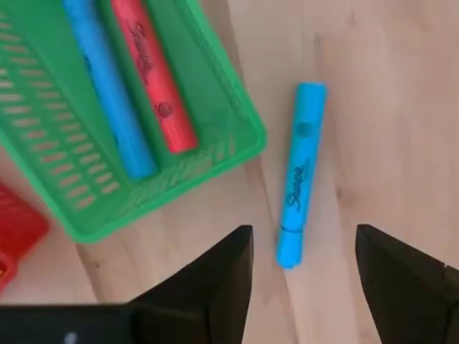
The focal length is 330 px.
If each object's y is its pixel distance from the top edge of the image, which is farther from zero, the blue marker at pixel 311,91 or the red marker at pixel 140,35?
The blue marker
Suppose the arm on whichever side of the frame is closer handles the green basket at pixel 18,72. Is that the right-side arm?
No
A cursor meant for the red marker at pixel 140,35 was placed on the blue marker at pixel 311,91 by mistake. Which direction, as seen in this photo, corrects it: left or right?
Left
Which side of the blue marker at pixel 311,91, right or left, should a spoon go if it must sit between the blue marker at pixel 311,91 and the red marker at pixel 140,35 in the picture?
Left
